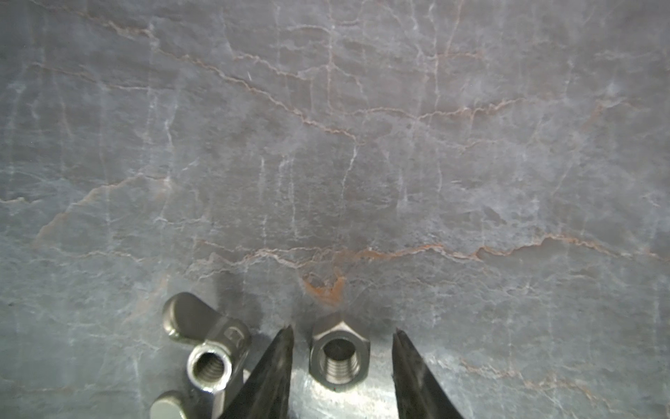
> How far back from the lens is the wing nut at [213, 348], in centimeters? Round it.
9 cm.
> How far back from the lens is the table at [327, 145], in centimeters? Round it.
10 cm.
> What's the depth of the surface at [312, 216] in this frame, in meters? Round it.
0.10 m.
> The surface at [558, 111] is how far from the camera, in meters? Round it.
0.10 m.
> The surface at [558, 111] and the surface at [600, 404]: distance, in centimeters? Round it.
13 cm.
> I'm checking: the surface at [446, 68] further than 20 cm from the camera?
Nope.
